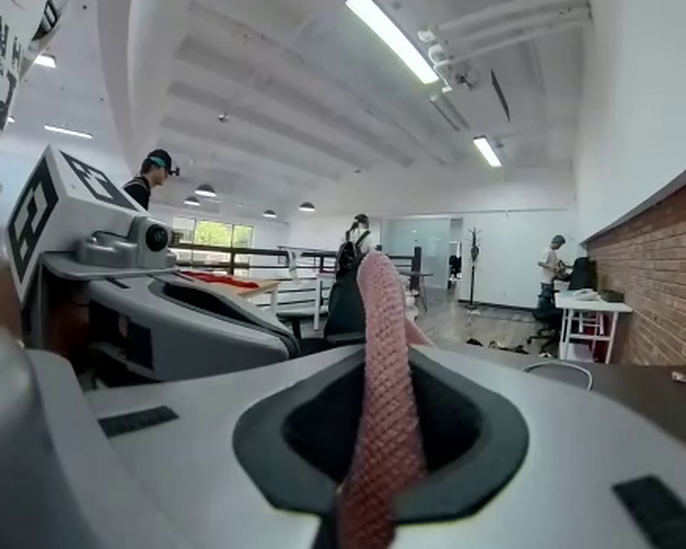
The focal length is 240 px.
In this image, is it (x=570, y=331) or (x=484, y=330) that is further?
(x=484, y=330)

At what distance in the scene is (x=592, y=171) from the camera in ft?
5.274

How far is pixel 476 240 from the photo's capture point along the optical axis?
5.009m

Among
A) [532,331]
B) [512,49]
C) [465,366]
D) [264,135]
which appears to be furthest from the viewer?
[264,135]

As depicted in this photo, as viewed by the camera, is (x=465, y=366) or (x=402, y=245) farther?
(x=402, y=245)

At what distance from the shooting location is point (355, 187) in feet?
19.783

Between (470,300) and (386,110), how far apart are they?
4620mm

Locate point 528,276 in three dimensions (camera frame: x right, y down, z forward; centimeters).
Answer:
(394.7, 21.5, 415.8)

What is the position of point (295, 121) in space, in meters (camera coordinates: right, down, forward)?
(-1.020, -2.876, 3.958)

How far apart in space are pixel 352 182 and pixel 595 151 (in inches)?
213.75

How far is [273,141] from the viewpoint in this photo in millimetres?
4686

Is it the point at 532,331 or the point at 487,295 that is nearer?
the point at 532,331

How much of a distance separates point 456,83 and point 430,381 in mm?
2777

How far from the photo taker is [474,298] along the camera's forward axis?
5.137m

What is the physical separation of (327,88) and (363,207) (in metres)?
3.356

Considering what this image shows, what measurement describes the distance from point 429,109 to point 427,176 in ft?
8.414

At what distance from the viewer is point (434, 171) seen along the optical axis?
17.825 feet

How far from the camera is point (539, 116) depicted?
222.3 cm

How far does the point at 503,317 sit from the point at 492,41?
4.562m

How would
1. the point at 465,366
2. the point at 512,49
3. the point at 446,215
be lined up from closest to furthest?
the point at 465,366 → the point at 512,49 → the point at 446,215

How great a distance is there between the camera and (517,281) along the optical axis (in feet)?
14.260

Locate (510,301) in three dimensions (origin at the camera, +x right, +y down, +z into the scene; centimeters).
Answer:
(368.1, 76.6, 448.6)

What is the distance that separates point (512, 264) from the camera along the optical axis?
14.449 ft
